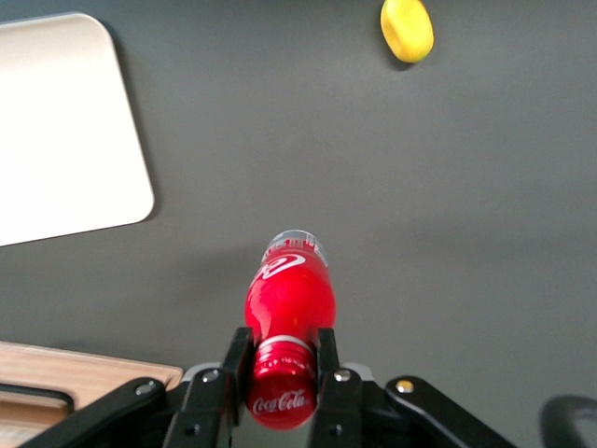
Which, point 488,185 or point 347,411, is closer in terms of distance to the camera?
point 347,411

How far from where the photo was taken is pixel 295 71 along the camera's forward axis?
0.476 m

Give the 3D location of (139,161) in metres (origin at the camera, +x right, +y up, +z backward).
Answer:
(-0.222, 0.086, -0.486)

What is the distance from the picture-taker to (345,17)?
0.465 metres

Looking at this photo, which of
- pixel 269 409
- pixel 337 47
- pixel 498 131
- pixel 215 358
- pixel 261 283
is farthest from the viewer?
pixel 215 358

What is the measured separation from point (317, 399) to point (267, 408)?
0.059ft

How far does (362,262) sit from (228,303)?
213 mm

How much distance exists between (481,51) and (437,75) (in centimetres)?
6.7

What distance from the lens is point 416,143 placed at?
50.9cm

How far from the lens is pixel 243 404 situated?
12.8cm

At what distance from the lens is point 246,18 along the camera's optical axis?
458mm

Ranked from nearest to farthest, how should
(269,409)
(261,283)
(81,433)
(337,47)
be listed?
(81,433) < (269,409) < (261,283) < (337,47)

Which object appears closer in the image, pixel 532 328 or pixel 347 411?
pixel 347 411

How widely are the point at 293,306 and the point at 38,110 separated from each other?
0.489m

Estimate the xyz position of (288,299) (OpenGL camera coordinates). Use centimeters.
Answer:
(-0.6, -3.4, -16.6)

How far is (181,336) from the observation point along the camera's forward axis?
0.552m

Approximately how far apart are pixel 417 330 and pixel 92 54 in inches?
23.94

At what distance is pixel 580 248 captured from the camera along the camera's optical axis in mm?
564

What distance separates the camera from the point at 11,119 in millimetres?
462

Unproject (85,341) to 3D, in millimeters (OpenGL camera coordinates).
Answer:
(-332, -178, -543)

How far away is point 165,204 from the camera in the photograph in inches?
19.87

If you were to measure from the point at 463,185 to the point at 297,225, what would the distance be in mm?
251

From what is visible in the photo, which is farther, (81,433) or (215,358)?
(215,358)
